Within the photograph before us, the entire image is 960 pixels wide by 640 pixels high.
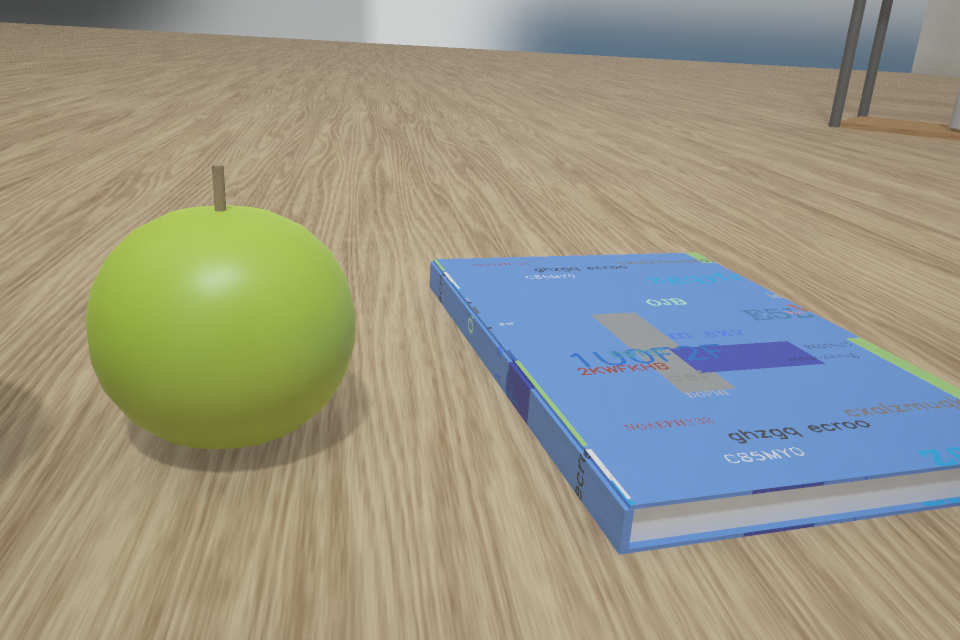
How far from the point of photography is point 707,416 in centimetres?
19.1

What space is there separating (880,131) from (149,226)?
1.074 m

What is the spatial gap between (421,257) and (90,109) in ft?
1.961

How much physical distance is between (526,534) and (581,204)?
1.124 ft

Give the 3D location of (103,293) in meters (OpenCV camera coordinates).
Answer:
(-0.079, -0.006, 0.164)

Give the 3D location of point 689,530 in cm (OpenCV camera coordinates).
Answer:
(4.4, 4.4, 16.2)

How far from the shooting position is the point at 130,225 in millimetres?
374

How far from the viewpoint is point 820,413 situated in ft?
0.644

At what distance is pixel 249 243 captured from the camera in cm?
16.6

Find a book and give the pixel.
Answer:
(702, 397)

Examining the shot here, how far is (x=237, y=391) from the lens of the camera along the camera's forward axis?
161mm

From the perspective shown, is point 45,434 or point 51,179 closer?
point 45,434

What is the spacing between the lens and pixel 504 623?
137 millimetres

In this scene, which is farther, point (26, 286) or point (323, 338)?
point (26, 286)

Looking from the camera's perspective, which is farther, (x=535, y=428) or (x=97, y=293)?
(x=535, y=428)

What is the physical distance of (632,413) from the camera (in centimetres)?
19.1

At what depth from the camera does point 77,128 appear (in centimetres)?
65.9

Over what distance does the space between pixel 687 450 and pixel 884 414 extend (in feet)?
0.200
